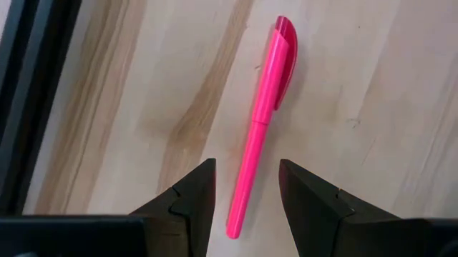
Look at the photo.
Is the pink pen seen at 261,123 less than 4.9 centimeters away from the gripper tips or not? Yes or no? Yes.
